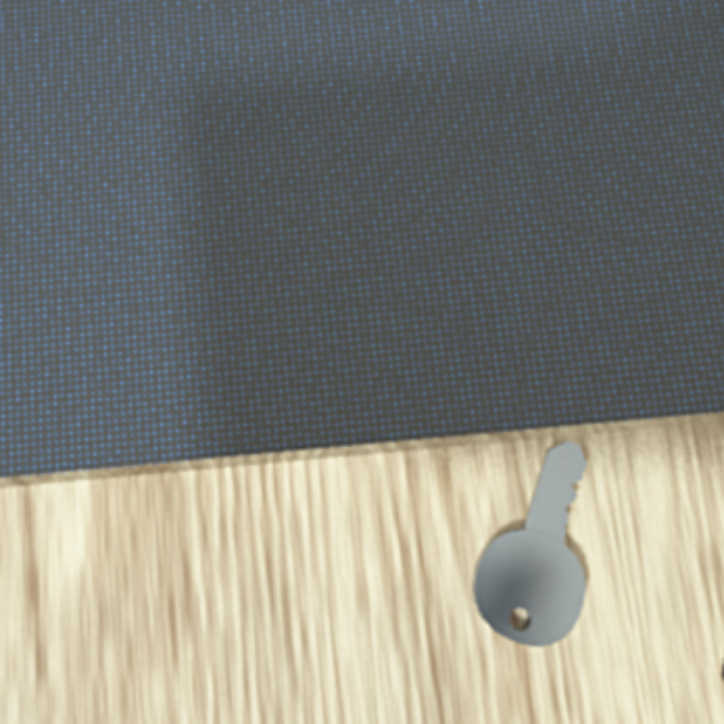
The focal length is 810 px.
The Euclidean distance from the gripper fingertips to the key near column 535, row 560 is 6.3 centimeters.
